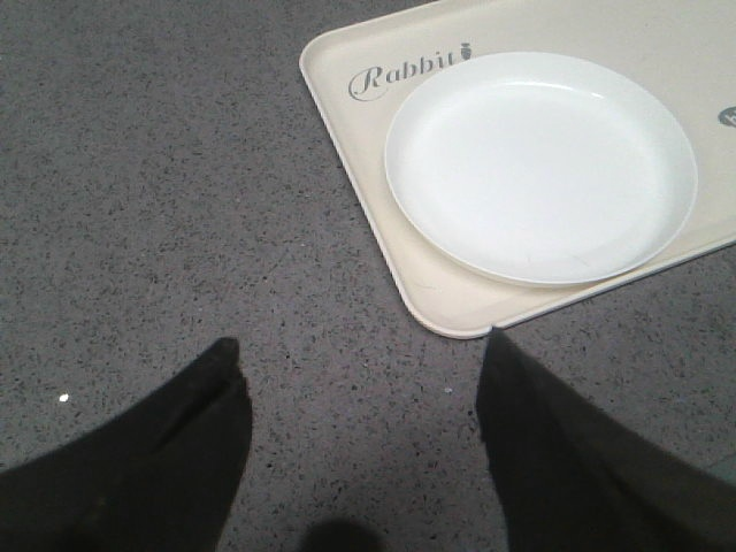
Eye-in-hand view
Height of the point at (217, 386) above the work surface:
191 millimeters
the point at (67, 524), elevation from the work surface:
221 millimeters
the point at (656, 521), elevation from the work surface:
213 millimeters
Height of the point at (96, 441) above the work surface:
209 millimeters
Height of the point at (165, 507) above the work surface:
200 millimeters
